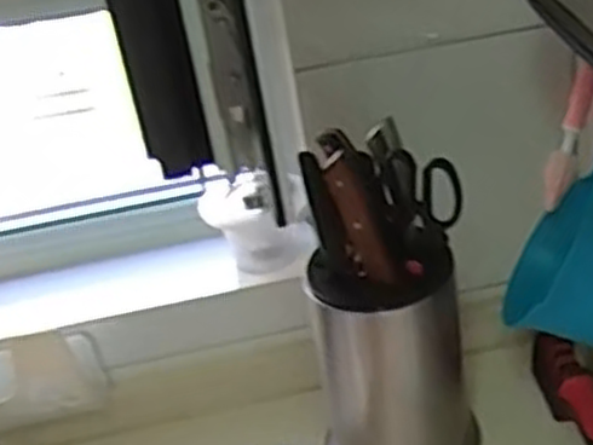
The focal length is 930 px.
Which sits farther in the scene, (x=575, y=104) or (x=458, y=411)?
(x=458, y=411)

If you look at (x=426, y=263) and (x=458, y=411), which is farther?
(x=458, y=411)

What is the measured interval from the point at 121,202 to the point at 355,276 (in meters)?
0.420

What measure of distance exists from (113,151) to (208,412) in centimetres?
64.3

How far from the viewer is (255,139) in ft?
1.524

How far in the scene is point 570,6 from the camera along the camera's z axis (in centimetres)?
65.6

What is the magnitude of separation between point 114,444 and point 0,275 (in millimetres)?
253

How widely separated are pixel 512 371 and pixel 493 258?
13.1 cm

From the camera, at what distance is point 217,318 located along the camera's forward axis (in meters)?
1.040

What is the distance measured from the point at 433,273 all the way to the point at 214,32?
44.2 centimetres

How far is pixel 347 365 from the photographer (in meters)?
0.865

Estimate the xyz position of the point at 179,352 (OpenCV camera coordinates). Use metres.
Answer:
(-0.126, 0.142, 1.045)

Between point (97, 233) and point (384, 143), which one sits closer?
point (384, 143)

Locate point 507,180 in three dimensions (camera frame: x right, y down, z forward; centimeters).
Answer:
(23.7, -4.7, 102.6)

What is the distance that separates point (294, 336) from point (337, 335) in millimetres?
185

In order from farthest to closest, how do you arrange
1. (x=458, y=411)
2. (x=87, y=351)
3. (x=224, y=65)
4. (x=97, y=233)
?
(x=97, y=233)
(x=87, y=351)
(x=458, y=411)
(x=224, y=65)

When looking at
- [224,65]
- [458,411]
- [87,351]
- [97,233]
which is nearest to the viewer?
[224,65]

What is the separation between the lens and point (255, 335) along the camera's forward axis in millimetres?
1036

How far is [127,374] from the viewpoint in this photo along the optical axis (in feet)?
3.411

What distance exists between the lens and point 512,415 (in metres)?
1.038

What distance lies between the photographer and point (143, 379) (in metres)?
1.038

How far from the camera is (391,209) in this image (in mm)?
807

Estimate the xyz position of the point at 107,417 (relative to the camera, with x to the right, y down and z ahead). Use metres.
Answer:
(-0.201, 0.209, 1.035)
